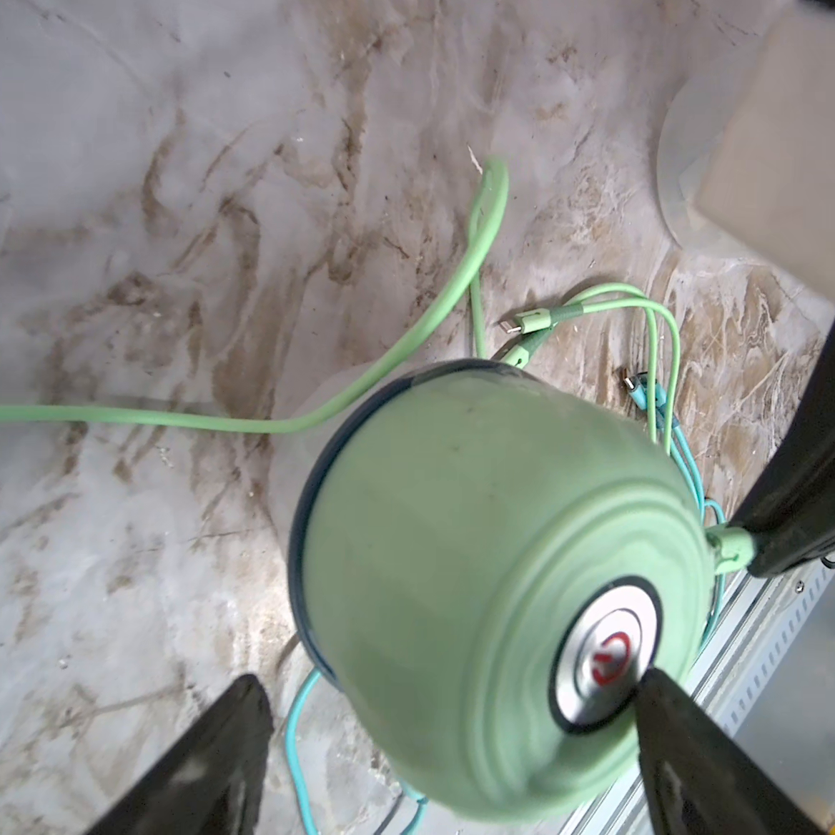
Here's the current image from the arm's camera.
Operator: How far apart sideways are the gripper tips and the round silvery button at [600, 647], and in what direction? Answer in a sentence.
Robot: The arm's lateral step to align the jaws with the round silvery button at [600, 647] is 25 millimeters to the right.
